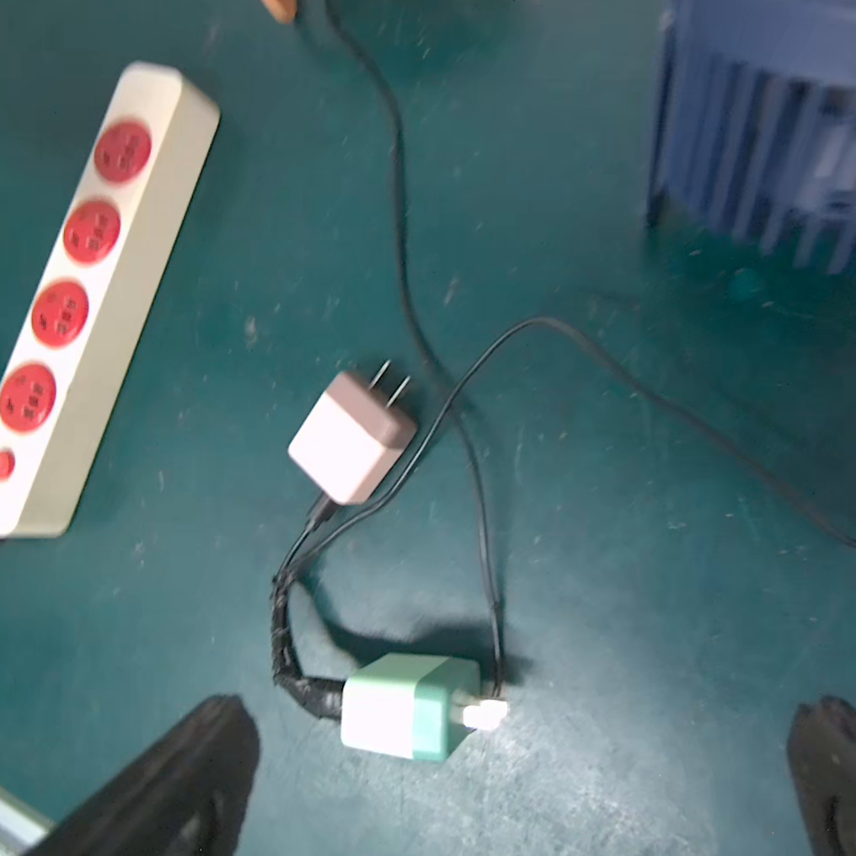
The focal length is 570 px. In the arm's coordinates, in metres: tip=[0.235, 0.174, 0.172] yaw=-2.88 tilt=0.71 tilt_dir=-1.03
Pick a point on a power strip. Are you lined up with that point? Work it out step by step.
Power strip: pixel (24, 479)
Going straight down, the gripper lands at: (600, 616)
Error right in the image: about -0.298 m
Error up in the image: about 0.056 m
Image right, in the arm's axes = (cos(yaw), sin(yaw)) = (cos(-2.88), sin(-2.88)) = (-0.966, -0.259)
Image up, in the arm's axes = (-sin(yaw), cos(yaw)) = (0.259, -0.966)
Move = error right * image right + error up * image up = -0.298 * (-0.966, -0.259) + 0.056 * (0.259, -0.966) = (0.302, 0.023) m
New position = tip + move = (0.235, 0.174) + (0.302, 0.023) = (0.537, 0.197) m
Length of the move = sqrt(0.302^2 + 0.023^2) = 0.303 m
Lined up (within 0.02 m)? 0.303 >= 0.02, so no
